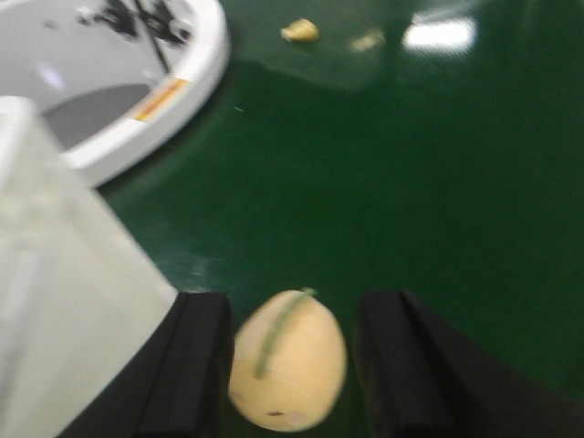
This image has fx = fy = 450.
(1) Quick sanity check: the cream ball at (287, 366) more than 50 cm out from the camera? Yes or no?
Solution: No.
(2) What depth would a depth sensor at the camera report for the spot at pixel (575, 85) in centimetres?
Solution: 46.9 cm.
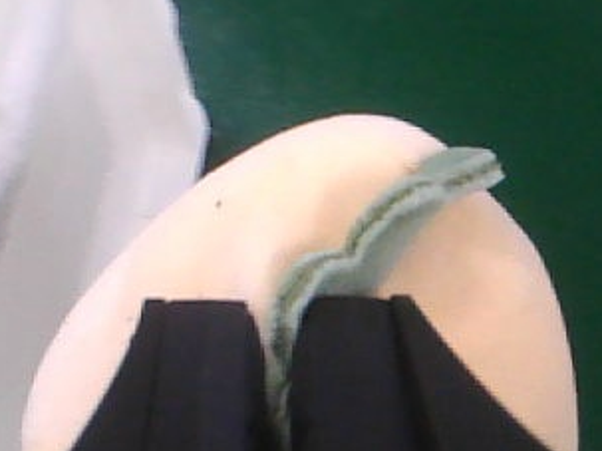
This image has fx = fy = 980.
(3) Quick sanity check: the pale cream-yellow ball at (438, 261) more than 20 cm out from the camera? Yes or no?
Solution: No.
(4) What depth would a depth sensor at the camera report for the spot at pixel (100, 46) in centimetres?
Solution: 28.6 cm.
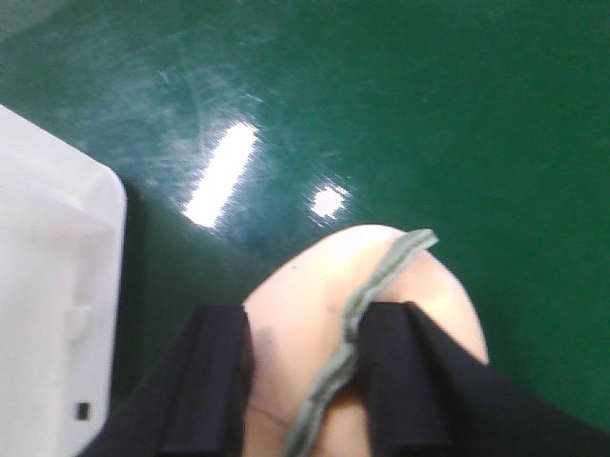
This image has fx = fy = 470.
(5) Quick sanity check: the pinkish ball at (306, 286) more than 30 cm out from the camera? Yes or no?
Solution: No.
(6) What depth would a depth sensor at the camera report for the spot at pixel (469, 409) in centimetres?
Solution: 7.0 cm.
